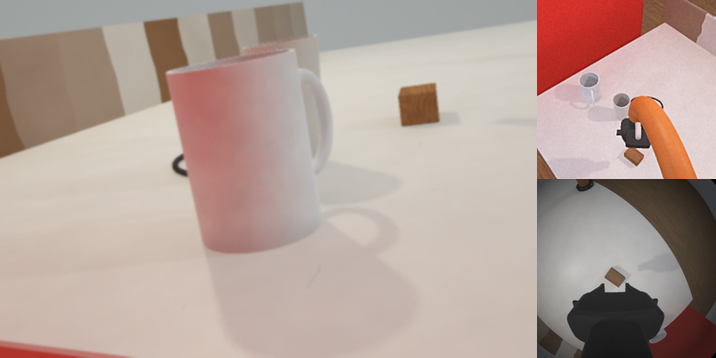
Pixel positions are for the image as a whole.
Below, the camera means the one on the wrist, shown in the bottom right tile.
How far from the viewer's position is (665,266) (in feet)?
1.070

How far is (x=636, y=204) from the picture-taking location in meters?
1.113

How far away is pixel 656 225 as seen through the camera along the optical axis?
121.6 cm

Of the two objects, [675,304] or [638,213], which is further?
[675,304]

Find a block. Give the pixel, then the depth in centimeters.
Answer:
(615, 277), 26.5 centimeters

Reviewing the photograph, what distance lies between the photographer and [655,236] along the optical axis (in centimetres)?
30.3

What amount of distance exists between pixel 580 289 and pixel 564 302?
12.4 centimetres

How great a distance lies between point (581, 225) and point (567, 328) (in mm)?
574

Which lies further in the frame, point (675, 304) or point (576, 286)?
point (675, 304)

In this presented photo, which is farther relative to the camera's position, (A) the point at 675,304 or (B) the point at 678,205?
(B) the point at 678,205

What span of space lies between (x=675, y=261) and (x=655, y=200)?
1.563 metres

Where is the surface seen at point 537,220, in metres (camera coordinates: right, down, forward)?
(-0.474, -0.278, 0.192)

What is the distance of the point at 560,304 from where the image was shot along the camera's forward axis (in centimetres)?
27.9

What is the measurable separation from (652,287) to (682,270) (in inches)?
59.80

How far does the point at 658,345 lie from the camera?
0.421 m

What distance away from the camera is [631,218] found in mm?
279

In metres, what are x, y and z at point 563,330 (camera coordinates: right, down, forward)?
(-0.382, 0.405, 0.300)

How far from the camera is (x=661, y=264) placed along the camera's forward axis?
0.322 metres
